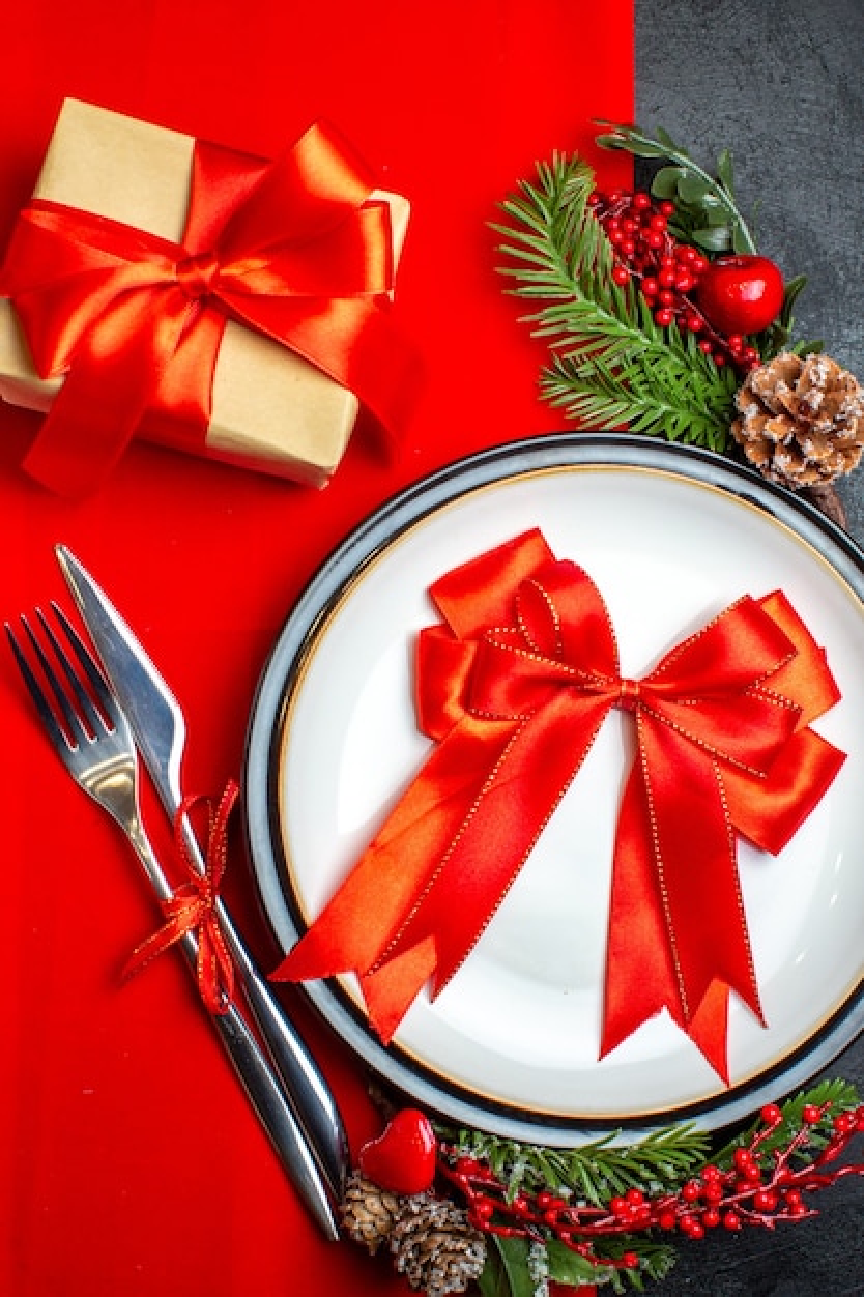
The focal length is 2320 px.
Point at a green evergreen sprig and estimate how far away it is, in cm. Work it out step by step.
Position in the image: (603, 322)
Edges: (519, 189), (717, 450)
Span in the image = sqrt((717 - 519)^2 + (450 - 189)^2) = 328 px
True span: about 10.8 cm
Depth = focal length * true span / span in the image = 2320 * 10.8 / 328 = 76.4 cm
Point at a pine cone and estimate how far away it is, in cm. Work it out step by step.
Position in the image: (369, 1213)
Edges: (357, 1171), (378, 1248)
Span in the image = sqrt((378 - 357)^2 + (1248 - 1171)^2) = 80 px
True span: about 2.4 cm
Depth = focal length * true span / span in the image = 2320 * 2.4 / 80 = 69.6 cm
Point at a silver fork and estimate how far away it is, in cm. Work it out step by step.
Position in the image: (119, 790)
Edges: (38, 610), (336, 1237)
Span in the image = sqrt((336 - 38)^2 + (1237 - 610)^2) = 694 px
True span: about 22.0 cm
Depth = focal length * true span / span in the image = 2320 * 22.0 / 694 = 73.5 cm
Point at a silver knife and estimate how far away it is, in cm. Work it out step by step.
Position in the image: (162, 769)
Edges: (63, 545), (342, 1186)
Span in the image = sqrt((342 - 63)^2 + (1186 - 545)^2) = 699 px
True span: about 22.1 cm
Depth = focal length * true span / span in the image = 2320 * 22.1 / 699 = 73.4 cm
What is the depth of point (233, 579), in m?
0.754
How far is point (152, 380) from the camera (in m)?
0.710
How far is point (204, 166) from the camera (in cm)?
71.9
